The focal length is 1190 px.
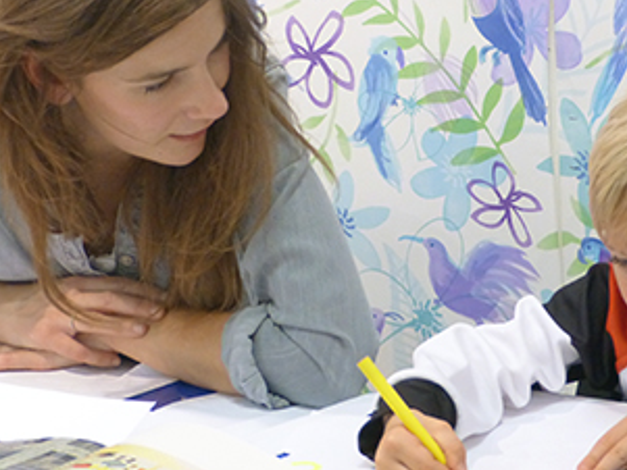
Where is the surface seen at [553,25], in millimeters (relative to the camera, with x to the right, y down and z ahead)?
(376, -329, 1835)

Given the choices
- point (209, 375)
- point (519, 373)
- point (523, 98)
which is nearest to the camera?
point (519, 373)

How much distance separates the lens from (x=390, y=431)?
921mm

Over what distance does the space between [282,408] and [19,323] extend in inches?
14.1

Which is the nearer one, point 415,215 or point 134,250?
point 134,250

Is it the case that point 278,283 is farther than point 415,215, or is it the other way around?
point 415,215

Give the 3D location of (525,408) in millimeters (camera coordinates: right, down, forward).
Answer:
(194, 159, 1084)

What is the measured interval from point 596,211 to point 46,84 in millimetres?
644

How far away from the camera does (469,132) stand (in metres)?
1.95

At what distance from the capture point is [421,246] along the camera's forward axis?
80.7 inches

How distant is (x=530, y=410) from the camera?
1.08m

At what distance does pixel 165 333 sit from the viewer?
1317mm

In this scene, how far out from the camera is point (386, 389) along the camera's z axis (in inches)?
36.5

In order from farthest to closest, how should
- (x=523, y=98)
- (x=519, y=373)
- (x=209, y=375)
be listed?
(x=523, y=98) > (x=209, y=375) > (x=519, y=373)

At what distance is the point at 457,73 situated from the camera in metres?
1.94

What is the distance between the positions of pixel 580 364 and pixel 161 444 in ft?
1.51

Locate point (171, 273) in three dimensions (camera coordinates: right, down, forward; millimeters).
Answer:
(-162, 44, 1394)

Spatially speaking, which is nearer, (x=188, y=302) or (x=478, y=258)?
(x=188, y=302)

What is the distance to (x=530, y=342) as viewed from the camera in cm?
113

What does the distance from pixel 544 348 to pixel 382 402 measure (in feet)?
0.60

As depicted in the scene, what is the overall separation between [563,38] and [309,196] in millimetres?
671

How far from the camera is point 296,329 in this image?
128 cm

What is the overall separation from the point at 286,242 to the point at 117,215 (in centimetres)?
22
